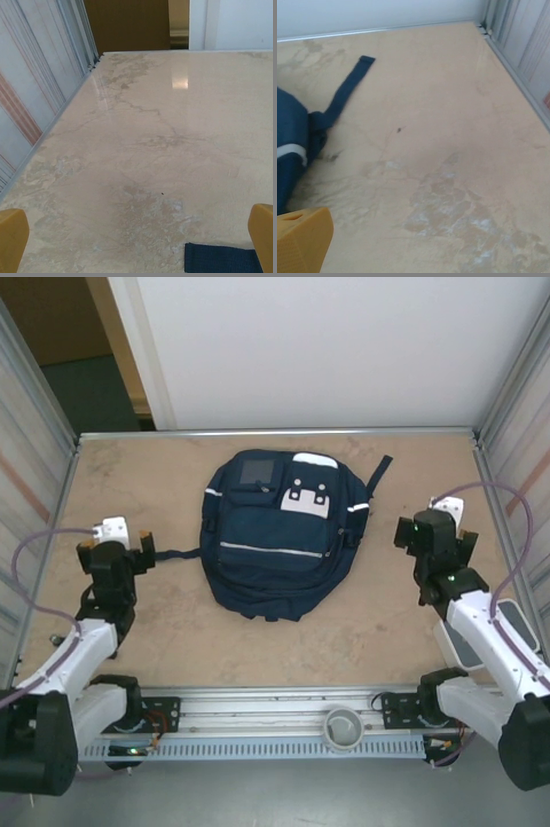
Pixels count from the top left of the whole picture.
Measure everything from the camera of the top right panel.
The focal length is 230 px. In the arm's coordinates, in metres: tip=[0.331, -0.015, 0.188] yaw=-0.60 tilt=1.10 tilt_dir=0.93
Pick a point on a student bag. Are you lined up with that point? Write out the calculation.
Student bag: pixel (281, 149)
Where the gripper would land if lowered straight down: (433, 269)
Offset right in the picture ≈ -0.159 m
Offset up in the picture ≈ 0.094 m
Picture right, in the arm's axes = (cos(yaw), sin(yaw)) = (cos(-0.60), sin(-0.60)) = (0.825, -0.565)
Picture up, in the arm's axes = (-sin(yaw), cos(yaw)) = (0.565, 0.825)
Move = offset right * picture right + offset up * picture up = -0.159 * (0.825, -0.565) + 0.094 * (0.565, 0.825) = (-0.078, 0.167) m
Goal = tip + move = (0.331, -0.015) + (-0.078, 0.167) = (0.253, 0.152) m
Length of the move = sqrt((-0.078)^2 + 0.167^2) = 0.184 m
Lined up (within 0.02 m)? 0.184 >= 0.02, so no
